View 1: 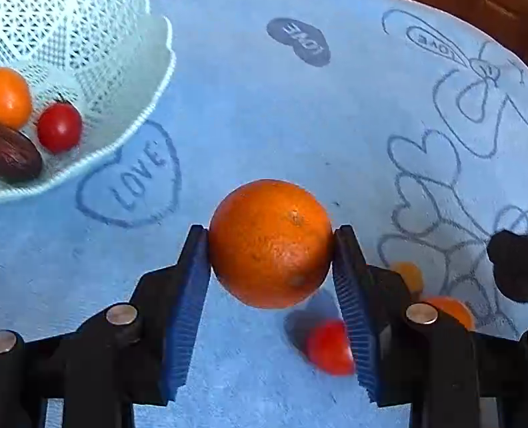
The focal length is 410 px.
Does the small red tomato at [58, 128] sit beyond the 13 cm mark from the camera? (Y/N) Y
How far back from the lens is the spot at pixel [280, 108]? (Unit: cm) 29.7
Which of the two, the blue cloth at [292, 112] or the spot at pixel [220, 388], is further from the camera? blue cloth at [292, 112]
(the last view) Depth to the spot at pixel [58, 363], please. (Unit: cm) 7.1
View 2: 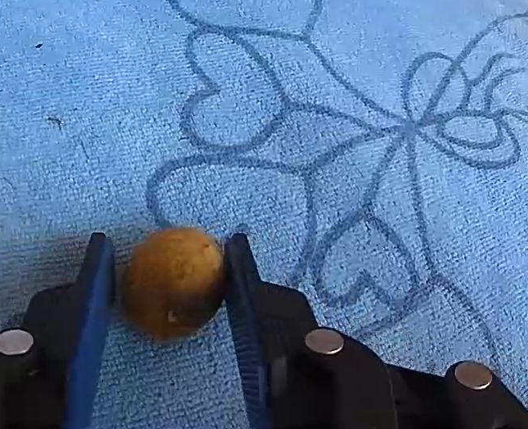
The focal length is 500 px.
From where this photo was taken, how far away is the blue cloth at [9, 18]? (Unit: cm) 15.3
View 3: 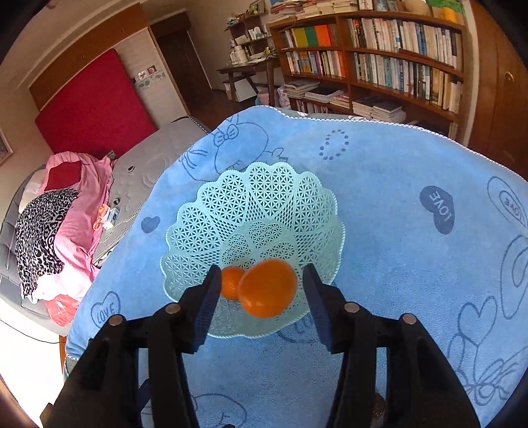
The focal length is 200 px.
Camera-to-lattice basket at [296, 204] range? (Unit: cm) 25.8
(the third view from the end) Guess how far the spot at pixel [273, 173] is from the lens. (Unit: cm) 25.6
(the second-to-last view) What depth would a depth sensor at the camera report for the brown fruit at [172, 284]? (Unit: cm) 11.1
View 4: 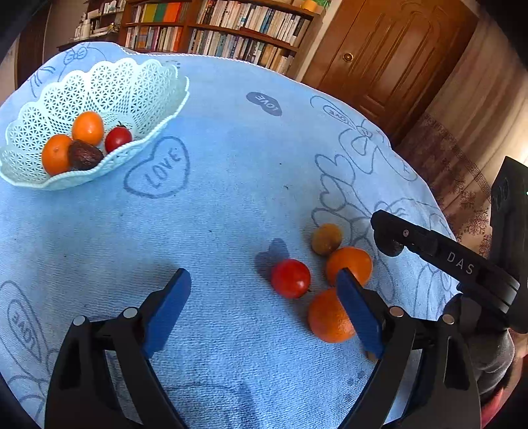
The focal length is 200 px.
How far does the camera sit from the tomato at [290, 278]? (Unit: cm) 12.6
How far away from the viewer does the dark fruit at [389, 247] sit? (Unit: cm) 15.4
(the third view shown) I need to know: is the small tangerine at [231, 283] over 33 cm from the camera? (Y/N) N
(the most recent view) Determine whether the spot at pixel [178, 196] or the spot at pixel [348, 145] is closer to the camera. spot at pixel [178, 196]
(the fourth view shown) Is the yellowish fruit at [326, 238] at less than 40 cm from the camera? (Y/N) Y
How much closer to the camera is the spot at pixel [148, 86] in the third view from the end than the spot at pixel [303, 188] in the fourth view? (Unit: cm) 5.5
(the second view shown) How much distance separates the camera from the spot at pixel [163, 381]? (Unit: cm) 11.7
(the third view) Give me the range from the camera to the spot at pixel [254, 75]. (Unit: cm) 248.0
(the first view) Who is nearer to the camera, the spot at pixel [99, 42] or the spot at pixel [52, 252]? spot at pixel [52, 252]
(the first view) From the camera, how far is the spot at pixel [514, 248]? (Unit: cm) 18.1
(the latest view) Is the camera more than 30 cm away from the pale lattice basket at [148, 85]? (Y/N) N
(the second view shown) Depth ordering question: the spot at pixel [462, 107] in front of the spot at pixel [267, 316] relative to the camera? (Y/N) N
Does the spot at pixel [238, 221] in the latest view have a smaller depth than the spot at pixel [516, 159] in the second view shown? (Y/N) Y
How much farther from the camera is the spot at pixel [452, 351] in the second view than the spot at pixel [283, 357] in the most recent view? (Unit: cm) 3.4
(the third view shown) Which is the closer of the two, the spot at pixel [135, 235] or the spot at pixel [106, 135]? spot at pixel [135, 235]
